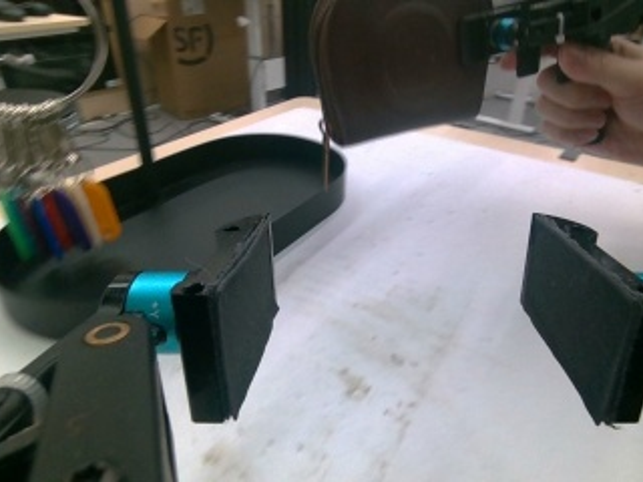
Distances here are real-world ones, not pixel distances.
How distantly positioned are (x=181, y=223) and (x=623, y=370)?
34.4 cm

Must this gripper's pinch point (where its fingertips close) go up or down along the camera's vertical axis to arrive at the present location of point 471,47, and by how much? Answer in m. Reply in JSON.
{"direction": "up", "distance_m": 0.115}

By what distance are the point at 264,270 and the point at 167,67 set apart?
2560 millimetres

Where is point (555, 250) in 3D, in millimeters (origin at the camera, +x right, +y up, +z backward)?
(51, -2, -90)

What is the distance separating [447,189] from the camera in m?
0.433

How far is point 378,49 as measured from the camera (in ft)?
0.717

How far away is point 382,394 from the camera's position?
0.225 meters

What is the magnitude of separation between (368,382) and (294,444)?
2.02 inches

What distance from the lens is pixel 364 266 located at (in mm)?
321

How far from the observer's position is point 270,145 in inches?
18.56

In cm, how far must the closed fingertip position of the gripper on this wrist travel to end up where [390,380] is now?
14.1

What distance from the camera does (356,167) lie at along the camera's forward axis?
47.4cm

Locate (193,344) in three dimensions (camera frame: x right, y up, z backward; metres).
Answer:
(-0.021, -0.018, -0.076)

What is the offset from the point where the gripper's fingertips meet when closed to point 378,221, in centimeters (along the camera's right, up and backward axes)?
(3.0, 2.3, -26.6)

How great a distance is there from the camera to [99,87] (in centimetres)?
246.2

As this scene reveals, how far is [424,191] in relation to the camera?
42.6 cm

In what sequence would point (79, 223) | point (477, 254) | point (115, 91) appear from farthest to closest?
1. point (115, 91)
2. point (477, 254)
3. point (79, 223)

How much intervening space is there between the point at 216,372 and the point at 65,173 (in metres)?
0.263

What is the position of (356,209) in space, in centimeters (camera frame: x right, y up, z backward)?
(3.2, 2.8, -39.3)

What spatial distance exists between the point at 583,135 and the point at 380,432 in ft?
0.810

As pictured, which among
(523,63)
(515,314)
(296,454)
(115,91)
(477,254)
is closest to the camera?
(296,454)

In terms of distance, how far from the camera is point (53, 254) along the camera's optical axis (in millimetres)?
298

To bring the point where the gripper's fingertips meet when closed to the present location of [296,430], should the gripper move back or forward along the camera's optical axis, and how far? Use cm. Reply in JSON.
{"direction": "forward", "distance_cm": 9.8}

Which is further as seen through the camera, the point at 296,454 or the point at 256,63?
the point at 256,63

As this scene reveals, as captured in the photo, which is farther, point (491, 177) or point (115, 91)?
point (115, 91)

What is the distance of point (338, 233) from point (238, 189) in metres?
0.122

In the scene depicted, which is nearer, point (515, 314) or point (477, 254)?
point (515, 314)
